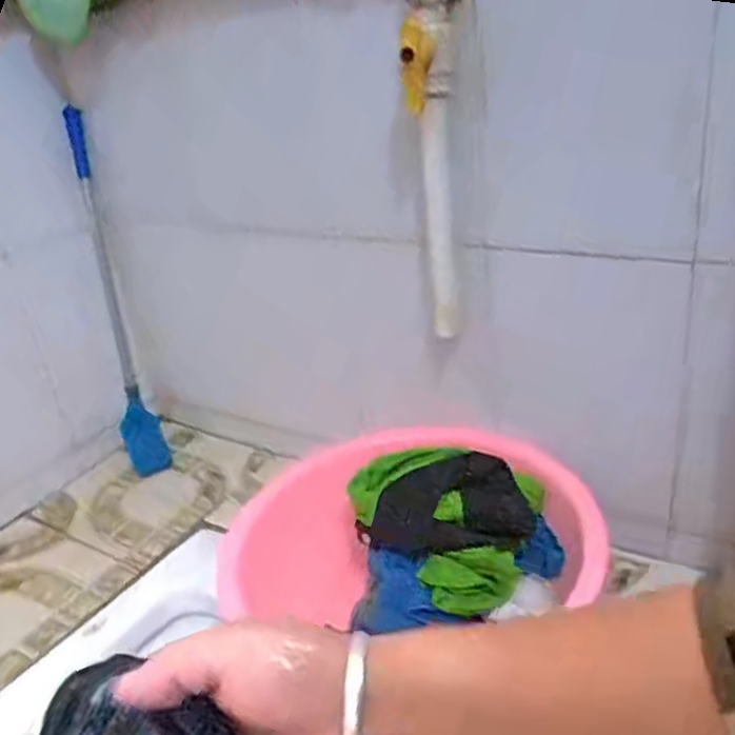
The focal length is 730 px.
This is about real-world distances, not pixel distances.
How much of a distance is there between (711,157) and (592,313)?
1.182 feet

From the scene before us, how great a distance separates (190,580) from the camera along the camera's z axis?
918mm

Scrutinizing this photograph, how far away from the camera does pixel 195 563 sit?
934 millimetres

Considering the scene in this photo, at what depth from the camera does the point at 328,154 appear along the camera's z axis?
2.862ft

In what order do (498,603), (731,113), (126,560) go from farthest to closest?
(126,560), (498,603), (731,113)

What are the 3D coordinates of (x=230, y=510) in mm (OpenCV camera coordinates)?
(-198, 205, 1050)

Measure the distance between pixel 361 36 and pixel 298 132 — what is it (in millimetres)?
219

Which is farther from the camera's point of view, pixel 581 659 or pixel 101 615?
pixel 101 615

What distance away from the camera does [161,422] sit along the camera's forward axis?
3.929ft

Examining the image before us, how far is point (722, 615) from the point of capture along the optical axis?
10.78 inches

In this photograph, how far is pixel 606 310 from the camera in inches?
33.22

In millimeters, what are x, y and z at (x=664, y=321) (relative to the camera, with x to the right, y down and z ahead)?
(351, -54, 860)

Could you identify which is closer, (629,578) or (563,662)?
(563,662)

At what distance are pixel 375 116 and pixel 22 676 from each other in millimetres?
702

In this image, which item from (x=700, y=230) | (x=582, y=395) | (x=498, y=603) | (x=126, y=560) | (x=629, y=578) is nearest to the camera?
(x=700, y=230)

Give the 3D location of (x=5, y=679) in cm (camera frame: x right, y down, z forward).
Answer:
(-39.1, 33.8, 78.9)

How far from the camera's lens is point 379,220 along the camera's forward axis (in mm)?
882

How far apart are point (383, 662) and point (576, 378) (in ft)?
2.584

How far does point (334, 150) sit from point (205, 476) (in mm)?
516

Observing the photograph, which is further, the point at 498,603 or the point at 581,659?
the point at 498,603

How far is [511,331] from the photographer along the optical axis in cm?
94.7

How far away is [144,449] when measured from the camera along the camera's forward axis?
1130 mm

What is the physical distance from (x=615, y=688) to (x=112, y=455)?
102.1 centimetres
